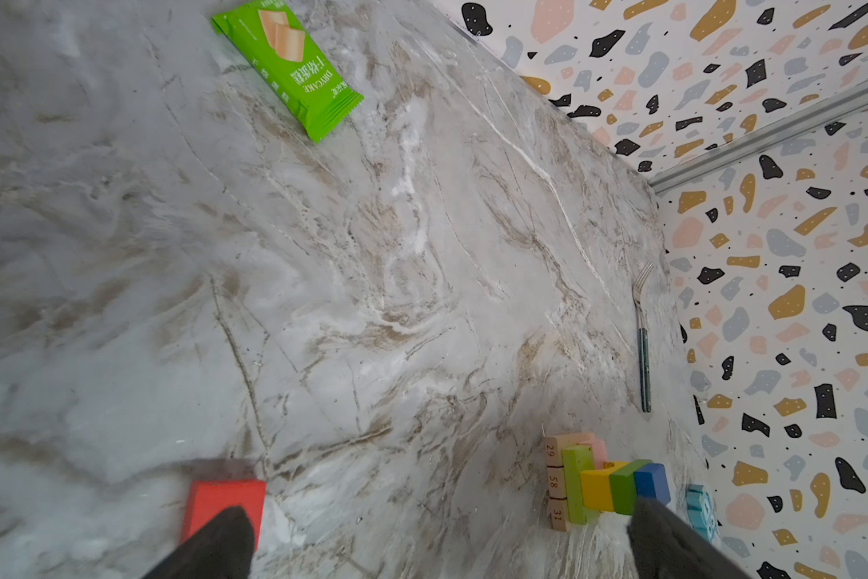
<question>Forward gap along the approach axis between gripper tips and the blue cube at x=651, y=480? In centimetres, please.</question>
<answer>16.2</answer>
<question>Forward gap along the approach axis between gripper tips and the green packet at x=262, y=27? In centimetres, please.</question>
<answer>22.8</answer>
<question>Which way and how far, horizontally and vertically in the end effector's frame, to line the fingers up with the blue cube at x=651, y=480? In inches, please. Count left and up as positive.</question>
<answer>[-6.8, -6.8]</answer>
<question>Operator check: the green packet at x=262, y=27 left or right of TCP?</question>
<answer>left</answer>
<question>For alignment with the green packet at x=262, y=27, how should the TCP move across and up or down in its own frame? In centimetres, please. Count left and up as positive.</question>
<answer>[11.0, 12.6]</answer>
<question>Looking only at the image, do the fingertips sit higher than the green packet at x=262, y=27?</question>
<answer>no</answer>
